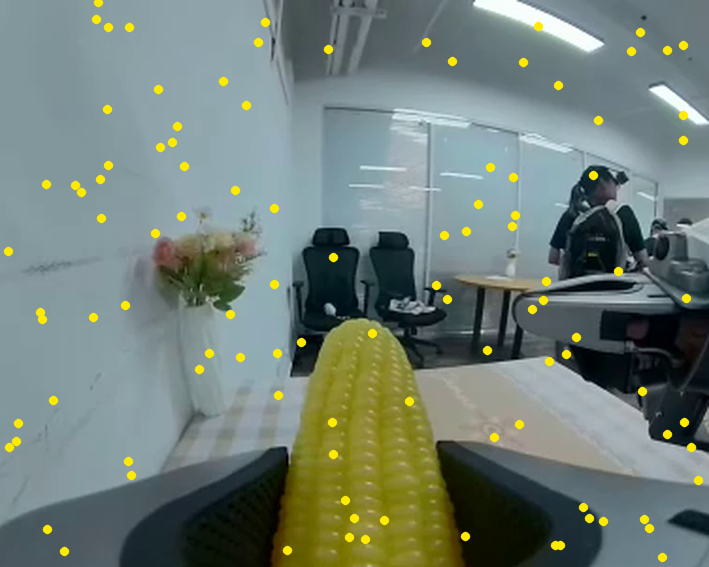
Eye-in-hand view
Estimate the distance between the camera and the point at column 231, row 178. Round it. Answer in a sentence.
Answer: The range from the camera to the point at column 231, row 178 is 31 inches.
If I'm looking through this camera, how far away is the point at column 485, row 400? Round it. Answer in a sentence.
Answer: The distance from the camera to the point at column 485, row 400 comes out to 20 inches.
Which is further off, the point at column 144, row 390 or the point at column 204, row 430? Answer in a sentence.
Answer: Of the point at column 144, row 390 and the point at column 204, row 430, the more distant from the viewpoint is the point at column 204, row 430.
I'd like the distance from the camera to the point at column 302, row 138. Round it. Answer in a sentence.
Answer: Measured from the camera, the point at column 302, row 138 is 95 inches away.
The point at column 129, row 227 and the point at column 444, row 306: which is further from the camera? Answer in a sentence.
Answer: Of the point at column 129, row 227 and the point at column 444, row 306, the one with the larger depth is the point at column 444, row 306.
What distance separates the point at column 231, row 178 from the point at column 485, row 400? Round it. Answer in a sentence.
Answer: In the real scene, the point at column 231, row 178 and the point at column 485, row 400 are separated by 34 inches, point to point.
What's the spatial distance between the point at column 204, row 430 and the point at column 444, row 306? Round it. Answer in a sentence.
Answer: The segment joining the point at column 204, row 430 and the point at column 444, row 306 has a length of 107 inches.
